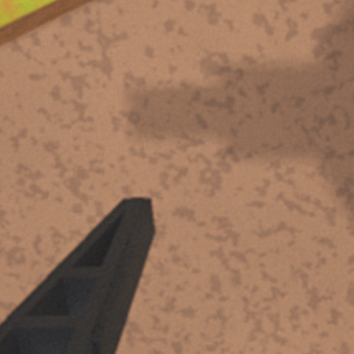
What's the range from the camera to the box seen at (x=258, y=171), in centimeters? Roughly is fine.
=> ~18 cm.
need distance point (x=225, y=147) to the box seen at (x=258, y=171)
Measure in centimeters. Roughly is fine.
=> ~1 cm.
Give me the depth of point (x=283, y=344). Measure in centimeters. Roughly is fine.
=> ~20 cm.
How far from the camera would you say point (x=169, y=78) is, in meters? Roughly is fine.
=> ~0.17 m.
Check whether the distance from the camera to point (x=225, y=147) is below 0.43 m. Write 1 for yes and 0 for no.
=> 1
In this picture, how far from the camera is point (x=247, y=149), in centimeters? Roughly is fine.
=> ~18 cm.
